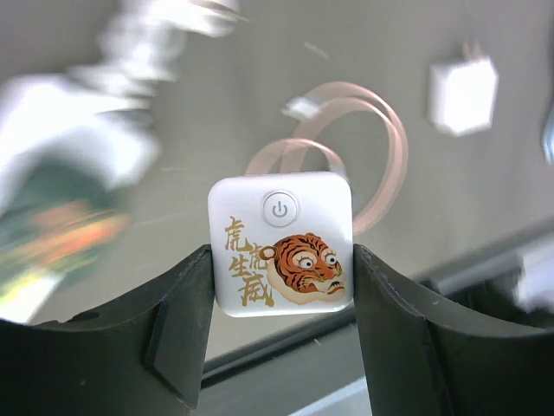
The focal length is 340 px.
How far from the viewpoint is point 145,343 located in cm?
7.5

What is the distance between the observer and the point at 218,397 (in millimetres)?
404

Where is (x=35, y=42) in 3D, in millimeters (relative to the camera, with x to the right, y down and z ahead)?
(-160, -108, 218)

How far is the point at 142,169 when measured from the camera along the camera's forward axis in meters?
0.27

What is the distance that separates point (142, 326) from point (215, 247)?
6.2 centimetres

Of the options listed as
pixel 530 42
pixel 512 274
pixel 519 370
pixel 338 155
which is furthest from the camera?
pixel 512 274

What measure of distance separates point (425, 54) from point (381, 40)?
5.6cm

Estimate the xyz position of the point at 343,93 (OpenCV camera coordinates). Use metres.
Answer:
(0.058, -0.108, 0.315)

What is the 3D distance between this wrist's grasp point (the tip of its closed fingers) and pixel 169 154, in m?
0.17

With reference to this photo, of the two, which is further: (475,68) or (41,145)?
(475,68)

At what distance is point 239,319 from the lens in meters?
0.38

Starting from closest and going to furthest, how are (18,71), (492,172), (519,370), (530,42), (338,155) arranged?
1. (519,370)
2. (18,71)
3. (338,155)
4. (530,42)
5. (492,172)

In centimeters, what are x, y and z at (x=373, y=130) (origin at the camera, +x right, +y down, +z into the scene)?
(9.4, -8.0, 34.4)

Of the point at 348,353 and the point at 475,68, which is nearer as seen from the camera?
the point at 475,68

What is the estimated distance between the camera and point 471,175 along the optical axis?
1.404 feet

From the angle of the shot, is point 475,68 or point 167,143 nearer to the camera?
point 167,143

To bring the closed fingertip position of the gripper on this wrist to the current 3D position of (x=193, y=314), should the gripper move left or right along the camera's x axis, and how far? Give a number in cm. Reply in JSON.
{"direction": "left", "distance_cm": 3.0}

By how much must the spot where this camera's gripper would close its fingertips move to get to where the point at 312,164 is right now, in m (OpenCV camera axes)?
(0.029, -0.063, 0.183)

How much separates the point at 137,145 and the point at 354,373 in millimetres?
431

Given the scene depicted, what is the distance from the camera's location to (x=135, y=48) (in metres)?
0.23

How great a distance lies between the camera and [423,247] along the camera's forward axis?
447mm

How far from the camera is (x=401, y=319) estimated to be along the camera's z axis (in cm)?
8.1

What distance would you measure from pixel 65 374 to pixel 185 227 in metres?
0.26

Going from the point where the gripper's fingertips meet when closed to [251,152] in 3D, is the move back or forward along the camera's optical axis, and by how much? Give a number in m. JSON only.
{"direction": "forward", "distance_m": 0.154}

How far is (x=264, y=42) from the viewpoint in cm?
27.1

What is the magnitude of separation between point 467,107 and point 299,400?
0.42 m

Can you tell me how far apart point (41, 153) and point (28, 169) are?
1.4 cm
